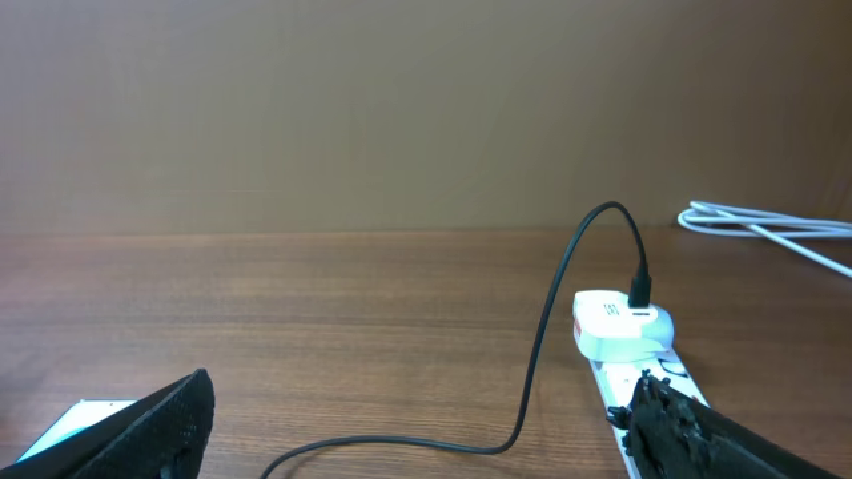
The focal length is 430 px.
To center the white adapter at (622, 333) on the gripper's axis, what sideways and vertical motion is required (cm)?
14.7 cm to the right; 12.4 cm down.

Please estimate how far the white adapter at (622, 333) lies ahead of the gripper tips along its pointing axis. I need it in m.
0.189 m.

